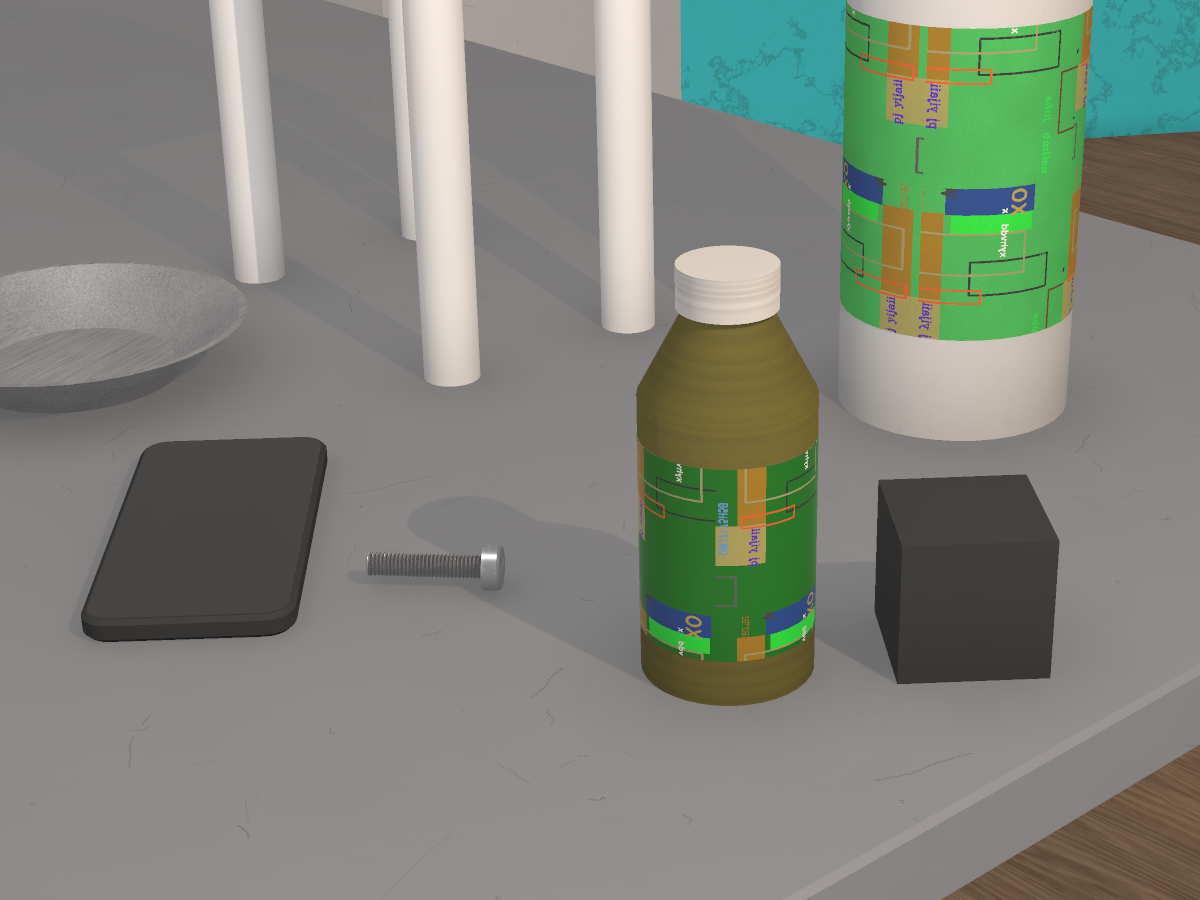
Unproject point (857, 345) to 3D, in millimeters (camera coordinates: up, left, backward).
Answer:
(39, -97, -847)

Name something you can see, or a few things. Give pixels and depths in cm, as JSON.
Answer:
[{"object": "bottle", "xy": [727, 489], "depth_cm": 63.8}, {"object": "bolt", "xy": [443, 565], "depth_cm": 73.5}]

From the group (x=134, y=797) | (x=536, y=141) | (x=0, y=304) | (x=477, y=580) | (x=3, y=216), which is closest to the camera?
(x=134, y=797)

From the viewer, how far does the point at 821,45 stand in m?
3.546

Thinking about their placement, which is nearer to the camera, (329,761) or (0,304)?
(329,761)

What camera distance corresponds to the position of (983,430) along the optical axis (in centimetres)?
83.6

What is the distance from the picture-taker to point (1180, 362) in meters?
0.902

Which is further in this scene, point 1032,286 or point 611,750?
point 1032,286

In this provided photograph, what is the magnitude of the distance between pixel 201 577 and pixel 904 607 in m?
0.230

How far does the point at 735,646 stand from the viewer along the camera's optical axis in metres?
0.658

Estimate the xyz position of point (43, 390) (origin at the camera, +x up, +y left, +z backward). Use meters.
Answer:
(0.023, 0.210, -0.852)

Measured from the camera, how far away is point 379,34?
1.431 m

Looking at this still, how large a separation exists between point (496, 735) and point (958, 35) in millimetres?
298

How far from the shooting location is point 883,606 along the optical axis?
2.291 feet

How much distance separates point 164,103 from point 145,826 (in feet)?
2.466

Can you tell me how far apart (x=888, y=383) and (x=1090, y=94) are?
293.4 cm

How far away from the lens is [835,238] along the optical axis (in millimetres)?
1050

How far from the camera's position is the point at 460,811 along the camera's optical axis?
61.9cm
